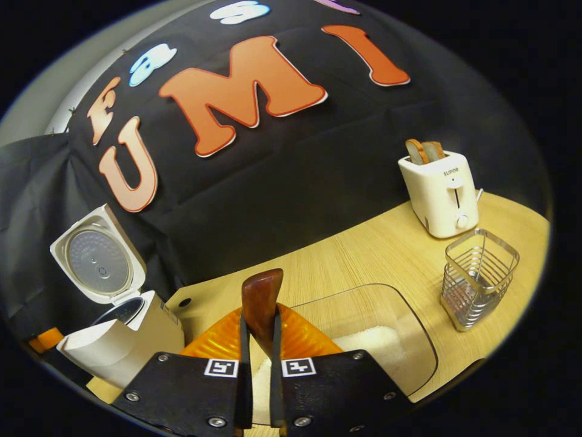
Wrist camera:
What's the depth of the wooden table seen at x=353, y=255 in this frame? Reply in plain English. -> The estimated depth of the wooden table seen at x=353, y=255 from the camera is 396 millimeters.
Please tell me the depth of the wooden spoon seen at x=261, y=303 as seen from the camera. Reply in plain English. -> The depth of the wooden spoon seen at x=261, y=303 is 101 millimeters.
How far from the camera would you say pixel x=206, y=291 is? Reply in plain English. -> From the viewpoint of this photo, pixel x=206, y=291 is 504 millimeters away.
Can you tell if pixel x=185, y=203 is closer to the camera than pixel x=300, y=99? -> no
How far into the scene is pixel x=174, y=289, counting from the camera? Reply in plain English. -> Along the camera's viewing axis, pixel x=174, y=289 is 592 millimeters out.
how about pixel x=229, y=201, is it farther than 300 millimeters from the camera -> yes
